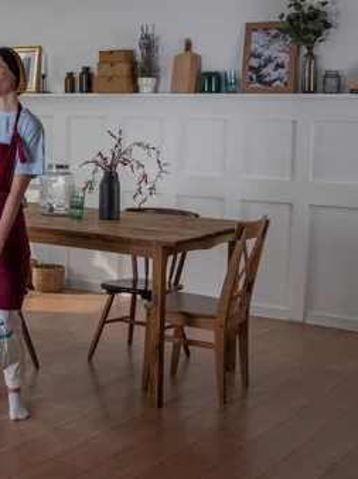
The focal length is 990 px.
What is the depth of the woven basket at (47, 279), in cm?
689.5
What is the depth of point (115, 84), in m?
6.645
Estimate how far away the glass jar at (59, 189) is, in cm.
504.7
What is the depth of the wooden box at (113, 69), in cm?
662.5
